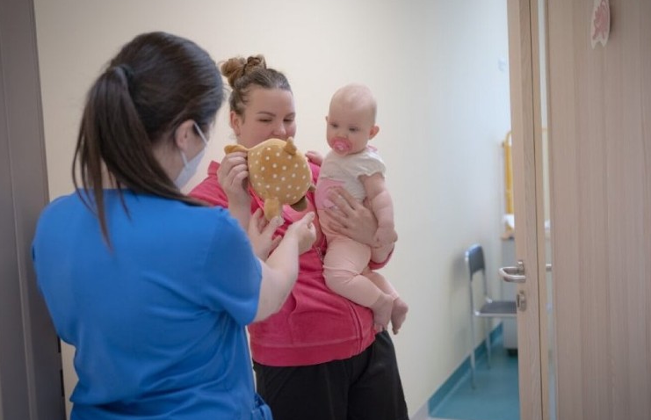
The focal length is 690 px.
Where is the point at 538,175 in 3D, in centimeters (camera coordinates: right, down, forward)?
(64, -10, 207)

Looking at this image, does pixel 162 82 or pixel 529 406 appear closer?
pixel 162 82

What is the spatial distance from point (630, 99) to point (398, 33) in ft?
6.19

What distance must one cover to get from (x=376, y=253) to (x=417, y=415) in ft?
6.52

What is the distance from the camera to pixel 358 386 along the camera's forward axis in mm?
1625

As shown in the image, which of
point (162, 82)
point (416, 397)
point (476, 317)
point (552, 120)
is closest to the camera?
point (162, 82)

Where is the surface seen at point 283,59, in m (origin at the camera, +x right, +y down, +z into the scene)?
(-0.14, -0.50, 2.29)

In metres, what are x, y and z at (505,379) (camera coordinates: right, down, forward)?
(1.10, 1.04, 4.25)

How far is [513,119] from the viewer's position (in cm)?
208

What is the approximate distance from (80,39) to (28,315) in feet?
2.11

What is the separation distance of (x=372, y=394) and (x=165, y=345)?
74 cm

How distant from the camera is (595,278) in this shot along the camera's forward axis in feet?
5.65

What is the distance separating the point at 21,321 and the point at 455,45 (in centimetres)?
347

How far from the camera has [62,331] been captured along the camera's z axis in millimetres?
1045

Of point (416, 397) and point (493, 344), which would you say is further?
point (493, 344)

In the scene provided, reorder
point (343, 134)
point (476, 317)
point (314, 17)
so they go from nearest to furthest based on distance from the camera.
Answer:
1. point (343, 134)
2. point (314, 17)
3. point (476, 317)

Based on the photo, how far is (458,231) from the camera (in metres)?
4.27

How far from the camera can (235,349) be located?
112cm

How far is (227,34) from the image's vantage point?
2.02m

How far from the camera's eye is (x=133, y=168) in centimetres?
98

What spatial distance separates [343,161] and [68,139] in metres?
0.60

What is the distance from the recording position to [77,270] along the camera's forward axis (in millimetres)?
967

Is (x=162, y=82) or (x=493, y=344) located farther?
(x=493, y=344)
